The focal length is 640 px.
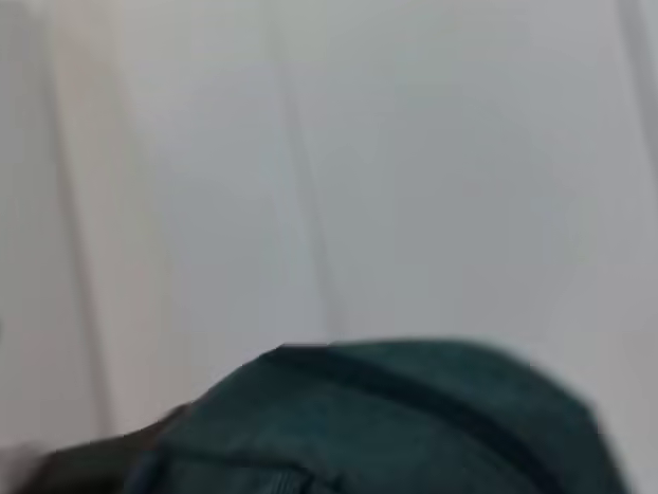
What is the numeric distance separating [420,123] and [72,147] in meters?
0.80

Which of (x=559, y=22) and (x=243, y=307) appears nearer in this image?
(x=559, y=22)

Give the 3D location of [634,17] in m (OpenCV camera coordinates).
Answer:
(0.193, -0.145, 0.408)

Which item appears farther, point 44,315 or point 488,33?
point 44,315

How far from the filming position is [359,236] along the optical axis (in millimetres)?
632

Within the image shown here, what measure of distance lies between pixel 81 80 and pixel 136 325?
421mm

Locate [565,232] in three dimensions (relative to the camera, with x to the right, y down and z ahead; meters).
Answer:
(0.171, -0.011, 0.464)

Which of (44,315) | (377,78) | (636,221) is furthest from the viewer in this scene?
(44,315)

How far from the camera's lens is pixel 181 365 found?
94.0 centimetres

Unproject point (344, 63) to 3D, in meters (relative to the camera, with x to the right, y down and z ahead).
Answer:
(0.015, -0.176, 0.617)

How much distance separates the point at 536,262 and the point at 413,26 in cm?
22.5

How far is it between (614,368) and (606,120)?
0.564 feet

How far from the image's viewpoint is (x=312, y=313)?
2.300 feet

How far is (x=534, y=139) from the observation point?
473 mm

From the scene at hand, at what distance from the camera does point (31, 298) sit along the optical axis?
42.76 inches

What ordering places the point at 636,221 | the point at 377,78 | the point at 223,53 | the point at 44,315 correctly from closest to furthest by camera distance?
the point at 636,221
the point at 377,78
the point at 223,53
the point at 44,315

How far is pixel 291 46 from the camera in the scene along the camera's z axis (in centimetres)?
67.3

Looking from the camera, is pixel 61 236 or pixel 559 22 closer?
pixel 559 22

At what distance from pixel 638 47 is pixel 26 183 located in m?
1.01

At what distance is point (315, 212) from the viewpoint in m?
0.68

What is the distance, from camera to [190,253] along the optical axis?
0.88 meters

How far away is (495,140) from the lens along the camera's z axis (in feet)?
1.64

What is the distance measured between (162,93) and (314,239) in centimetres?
35.9
